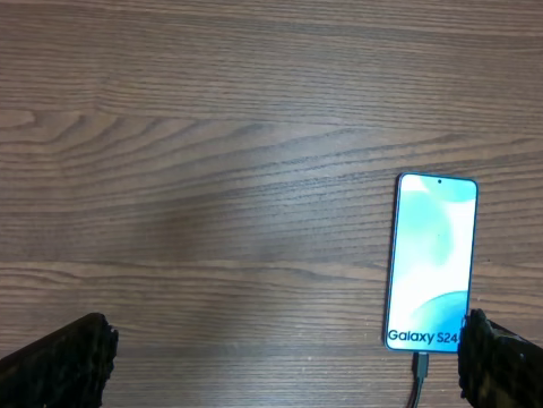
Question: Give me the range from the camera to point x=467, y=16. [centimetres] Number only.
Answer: 34

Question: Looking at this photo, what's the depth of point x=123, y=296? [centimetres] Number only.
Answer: 32

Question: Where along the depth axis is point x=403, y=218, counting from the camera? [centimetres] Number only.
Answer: 32

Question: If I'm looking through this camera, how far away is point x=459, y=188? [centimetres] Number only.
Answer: 32

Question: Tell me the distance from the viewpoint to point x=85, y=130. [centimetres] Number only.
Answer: 32

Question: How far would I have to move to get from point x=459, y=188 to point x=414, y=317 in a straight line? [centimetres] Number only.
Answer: 12

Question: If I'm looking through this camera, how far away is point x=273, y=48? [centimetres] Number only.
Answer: 33

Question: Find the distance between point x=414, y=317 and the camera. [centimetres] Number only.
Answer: 32

